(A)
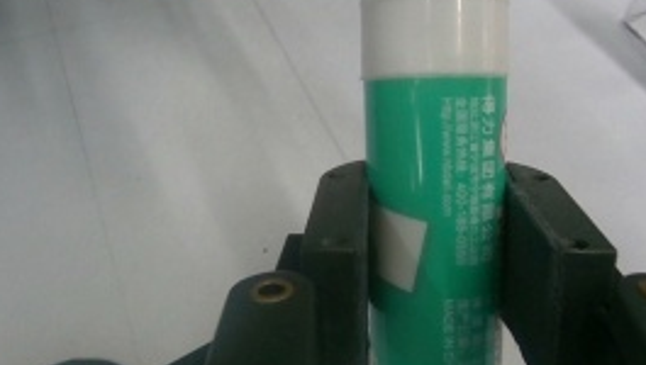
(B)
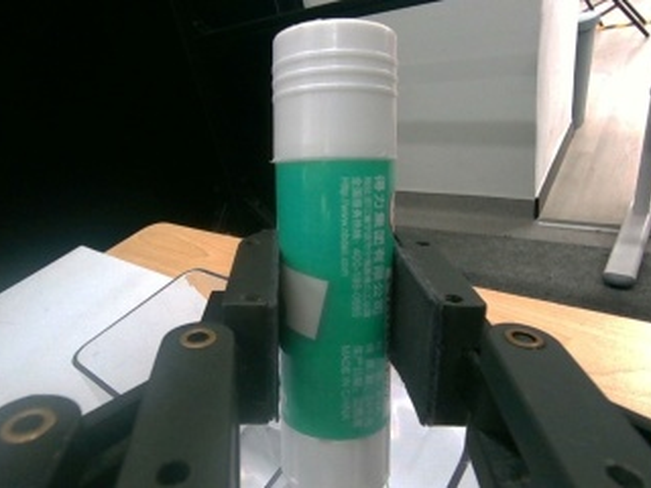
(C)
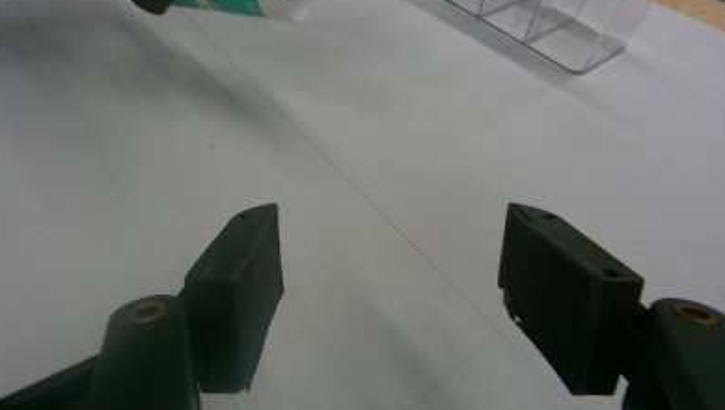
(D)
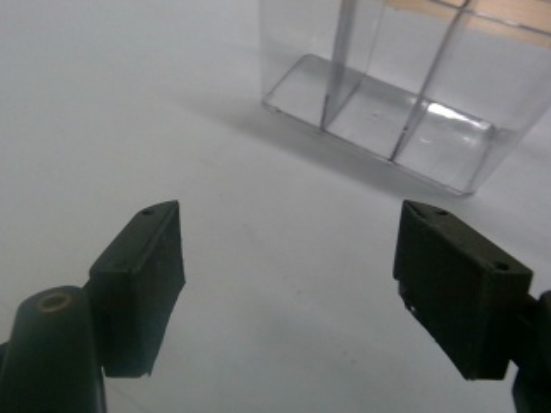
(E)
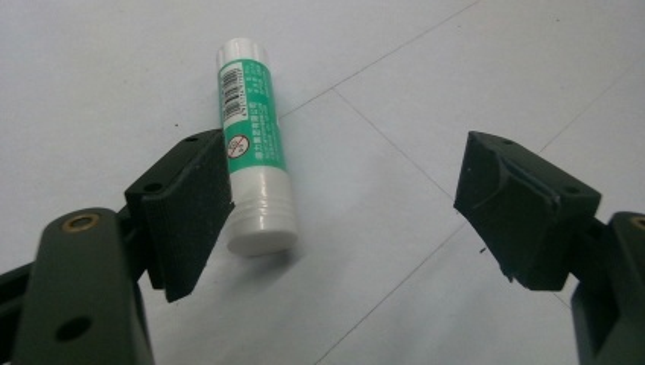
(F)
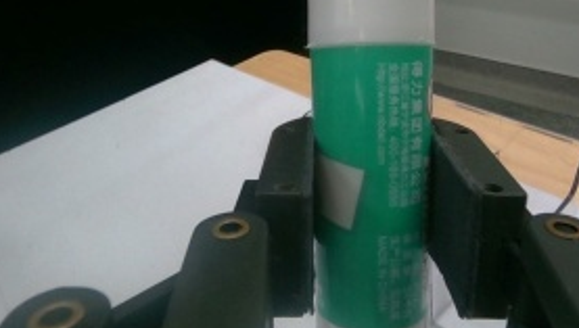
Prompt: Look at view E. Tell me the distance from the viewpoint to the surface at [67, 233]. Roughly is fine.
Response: Approx. 0.07 m

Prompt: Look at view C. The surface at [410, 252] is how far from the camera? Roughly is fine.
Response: Approx. 0.18 m

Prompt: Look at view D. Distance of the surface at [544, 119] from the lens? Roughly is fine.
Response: Approx. 0.22 m

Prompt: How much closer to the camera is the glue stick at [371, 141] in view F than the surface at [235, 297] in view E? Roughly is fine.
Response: 0.03 m

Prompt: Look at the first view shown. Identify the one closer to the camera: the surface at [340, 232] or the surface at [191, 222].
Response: The surface at [340, 232]

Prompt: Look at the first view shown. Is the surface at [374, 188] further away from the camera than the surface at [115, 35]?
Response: No

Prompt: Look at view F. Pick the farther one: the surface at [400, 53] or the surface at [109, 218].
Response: The surface at [109, 218]

